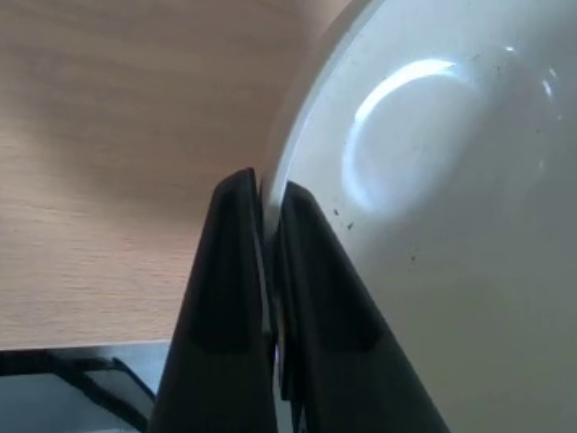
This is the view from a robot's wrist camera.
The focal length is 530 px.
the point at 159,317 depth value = 7 in
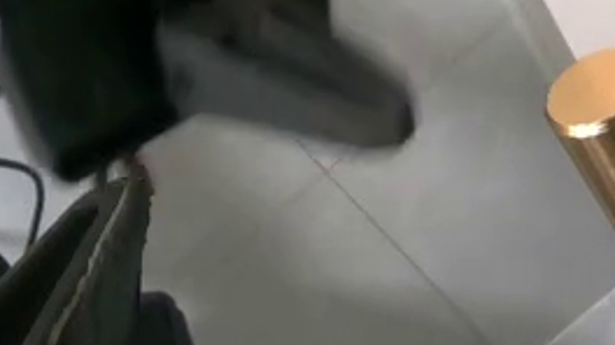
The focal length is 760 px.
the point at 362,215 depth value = 28 in
